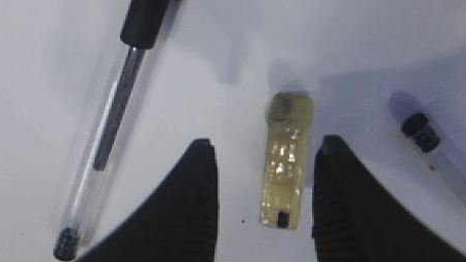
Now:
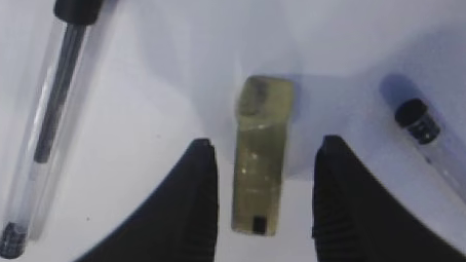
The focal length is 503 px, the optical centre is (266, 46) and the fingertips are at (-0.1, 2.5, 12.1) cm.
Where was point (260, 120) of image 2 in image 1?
[287, 125]
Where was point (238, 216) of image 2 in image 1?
[265, 210]
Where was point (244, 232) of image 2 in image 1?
[270, 226]
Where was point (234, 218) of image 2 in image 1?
[261, 212]
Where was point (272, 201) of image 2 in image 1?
[294, 198]
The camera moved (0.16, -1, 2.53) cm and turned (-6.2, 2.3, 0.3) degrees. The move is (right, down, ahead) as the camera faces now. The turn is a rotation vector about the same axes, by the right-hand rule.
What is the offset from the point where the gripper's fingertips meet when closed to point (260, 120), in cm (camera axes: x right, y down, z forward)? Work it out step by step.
Match in image 1: (287, 125)
Lens distortion: small
Without the rotation = (287, 125) rotated by (6.2, -2.3, -0.3) degrees = (267, 70)
Disparity in y = 70 - 120 = -50 px
Pixels from centre = 70 - 46 = 24 px
Depth = (focal length * move down - pixels from centre * move ahead) / disparity = (503 * (-1) - 24 * 2.53) / (-50) = (-503 - 60.72) / (-50) = -563.72 / (-50) = 11.3 cm
Right of the camera = (x - centre x) * depth / focal length = (260 - 266) * 11.3 / 503 = -0.1 cm
Down from the camera = (y - centre y) * depth / focal length = (120 - 46) * 11.3 / 503 = 1.7 cm
From the fingertips = (right, down, depth) - fingertips = (-0.1, 1.7, 11.3) - (-0.1, 2.5, 12.1) = (0.0, -0.8, -0.8) cm
Between the fingers? maybe
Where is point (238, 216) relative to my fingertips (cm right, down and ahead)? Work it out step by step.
Match in image 1: (265, 210)
Lens distortion: small
Without the rotation = (265, 210) rotated by (6.2, -2.3, -0.3) degrees = (246, 152)
Disparity in y = 152 - 216 = -64 px
Pixels from centre = 152 - 46 = 106 px
Depth = (focal length * move down - pixels from centre * move ahead) / disparity = (503 * (-1) - 106 * 2.53) / (-64) = (-503 - 268.18) / (-64) = -771.18 / (-64) = 12.0 cm
Right of the camera = (x - centre x) * depth / focal length = (238 - 266) * 12.0 / 503 = -0.7 cm
Down from the camera = (y - centre y) * depth / focal length = (216 - 46) * 12.0 / 503 = 4.1 cm
From the fingertips = (right, down, depth) - fingertips = (-0.7, 4.1, 12.0) - (-0.1, 2.5, 12.1) = (-0.6, 1.6, -0.1) cm
Between the fingers? maybe
